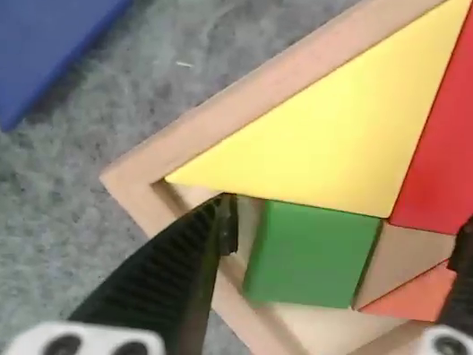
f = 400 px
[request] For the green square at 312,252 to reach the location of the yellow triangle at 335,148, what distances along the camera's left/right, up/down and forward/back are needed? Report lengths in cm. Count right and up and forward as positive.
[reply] [0.6, 3.4, -1.1]
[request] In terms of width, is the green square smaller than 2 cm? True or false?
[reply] false
